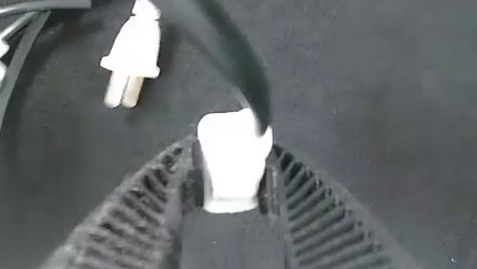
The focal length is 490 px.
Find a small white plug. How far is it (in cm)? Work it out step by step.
Position in the image: (132, 59)
Edge pixels: (113, 45), (159, 71)
Apparent span = √((159 − 113)² + (71 − 45)²) = 53 px
Actual span ≈ 2.1 cm
Distance = focal length × actual span ÷ apparent span = 490 × 2.1 ÷ 53 = 19.4 cm
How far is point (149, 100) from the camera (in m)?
0.21
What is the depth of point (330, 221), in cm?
9.8
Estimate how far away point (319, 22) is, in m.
0.22
